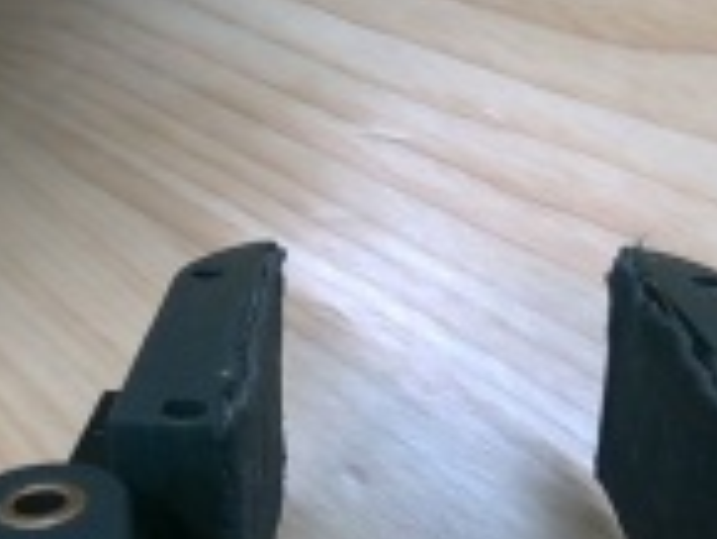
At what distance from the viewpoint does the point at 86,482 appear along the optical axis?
6.9cm

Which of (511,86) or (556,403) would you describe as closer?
(556,403)

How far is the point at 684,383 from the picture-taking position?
3.13 inches

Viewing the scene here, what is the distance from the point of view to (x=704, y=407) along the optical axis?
3.00 inches

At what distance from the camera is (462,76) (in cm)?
14.7

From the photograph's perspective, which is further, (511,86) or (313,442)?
(511,86)

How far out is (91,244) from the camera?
13.2 cm

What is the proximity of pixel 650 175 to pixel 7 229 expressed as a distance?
0.081 metres

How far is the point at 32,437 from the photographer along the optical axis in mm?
117

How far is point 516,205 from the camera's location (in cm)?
13.5

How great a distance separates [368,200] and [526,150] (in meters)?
0.022

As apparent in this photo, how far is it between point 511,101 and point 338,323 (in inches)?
1.64

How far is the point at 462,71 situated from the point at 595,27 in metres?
0.021

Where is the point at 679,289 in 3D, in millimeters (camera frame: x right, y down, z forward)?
(26, 2, 88)

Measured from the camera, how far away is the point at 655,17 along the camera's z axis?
0.154 metres

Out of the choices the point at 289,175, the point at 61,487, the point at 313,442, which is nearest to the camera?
the point at 61,487

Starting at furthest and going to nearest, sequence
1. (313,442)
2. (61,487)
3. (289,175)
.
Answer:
(289,175) → (313,442) → (61,487)

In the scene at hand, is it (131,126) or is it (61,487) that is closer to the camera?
(61,487)

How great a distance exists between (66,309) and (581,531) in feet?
0.209

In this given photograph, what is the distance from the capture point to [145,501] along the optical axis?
7.1cm

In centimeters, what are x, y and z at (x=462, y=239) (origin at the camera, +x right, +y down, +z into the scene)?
(1.3, -0.4, 13.2)

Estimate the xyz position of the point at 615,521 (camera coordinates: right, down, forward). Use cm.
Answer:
(2.7, 2.6, 11.1)
